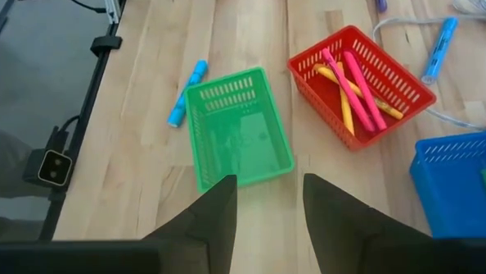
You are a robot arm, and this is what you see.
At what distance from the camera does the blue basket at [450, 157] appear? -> about 0.314 meters
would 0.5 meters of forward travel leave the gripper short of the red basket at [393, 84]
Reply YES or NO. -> NO
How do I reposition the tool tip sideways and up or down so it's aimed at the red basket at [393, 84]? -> right 0.183 meters, up 0.001 meters
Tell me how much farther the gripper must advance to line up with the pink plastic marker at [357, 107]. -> about 0.246 meters
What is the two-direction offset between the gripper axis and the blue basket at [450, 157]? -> right 0.233 meters, down 0.074 meters
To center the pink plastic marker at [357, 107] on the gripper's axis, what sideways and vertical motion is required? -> right 0.136 meters, down 0.027 meters
